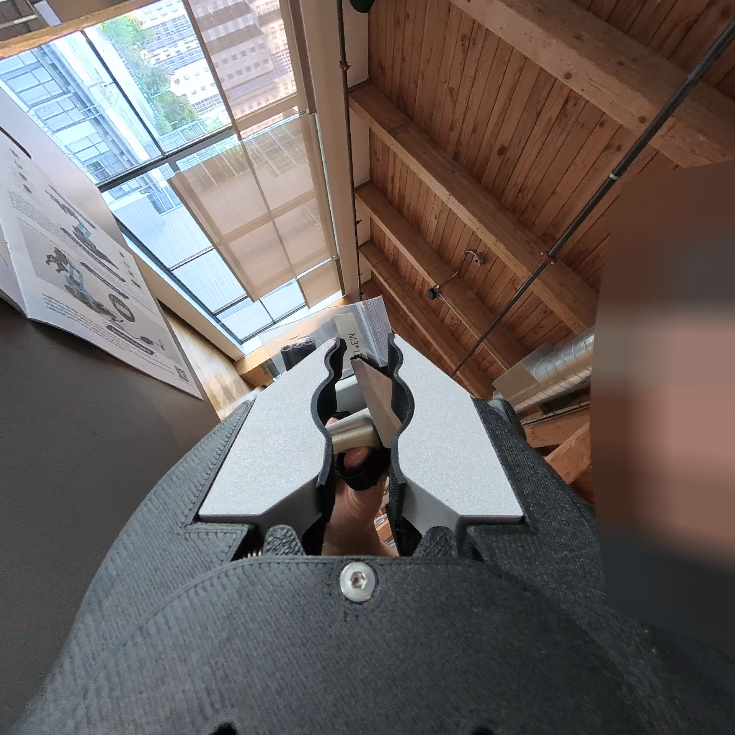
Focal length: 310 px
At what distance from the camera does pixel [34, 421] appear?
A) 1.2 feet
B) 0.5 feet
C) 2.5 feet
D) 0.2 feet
B
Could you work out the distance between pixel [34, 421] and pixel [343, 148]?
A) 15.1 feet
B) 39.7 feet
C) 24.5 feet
A
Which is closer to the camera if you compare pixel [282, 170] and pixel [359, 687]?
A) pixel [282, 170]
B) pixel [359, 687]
B
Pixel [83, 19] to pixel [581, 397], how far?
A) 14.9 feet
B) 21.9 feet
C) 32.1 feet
A
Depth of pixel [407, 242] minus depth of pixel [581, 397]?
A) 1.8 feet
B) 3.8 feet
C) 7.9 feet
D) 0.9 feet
B
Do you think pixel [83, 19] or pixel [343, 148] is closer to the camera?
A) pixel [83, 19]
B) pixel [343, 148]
A
